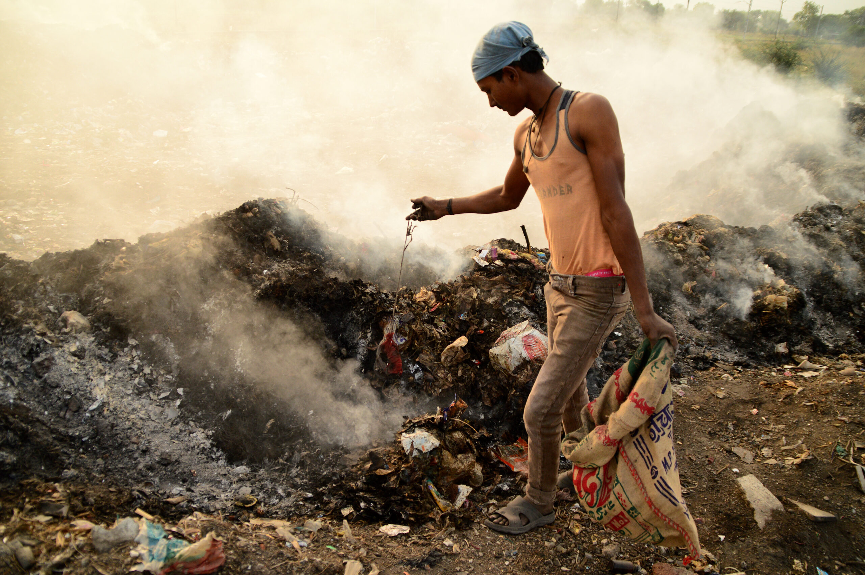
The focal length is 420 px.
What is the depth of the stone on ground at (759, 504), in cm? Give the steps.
Edges: (739, 478), (763, 527)
Physical span ≈ 30.6 cm
Span in the image = √((763 − 739)² + (527 − 478)²) = 55 px
Distance = focal length × physical span ÷ span in the image = 420 × 30.6 ÷ 55 = 233.7 cm
